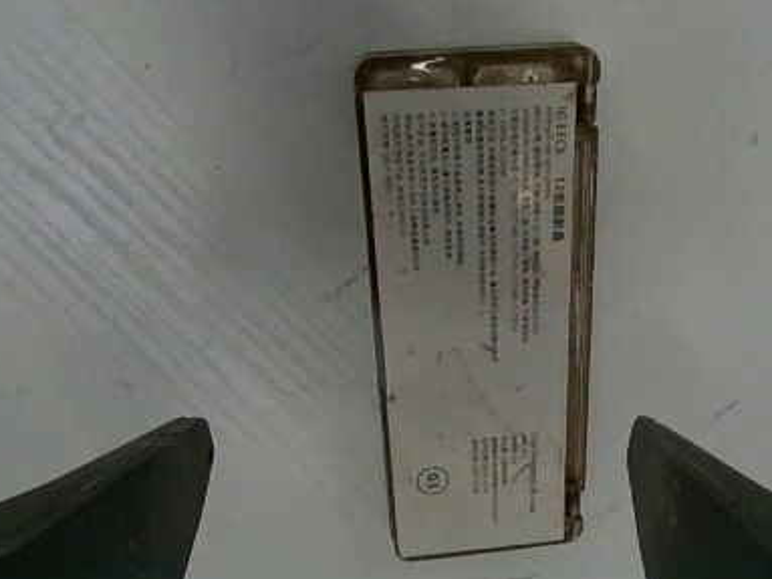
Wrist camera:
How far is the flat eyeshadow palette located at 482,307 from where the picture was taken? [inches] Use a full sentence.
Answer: Looking through the camera, the flat eyeshadow palette located at 482,307 is about 7.3 inches away.
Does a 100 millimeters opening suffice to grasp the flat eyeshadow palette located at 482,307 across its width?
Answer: yes
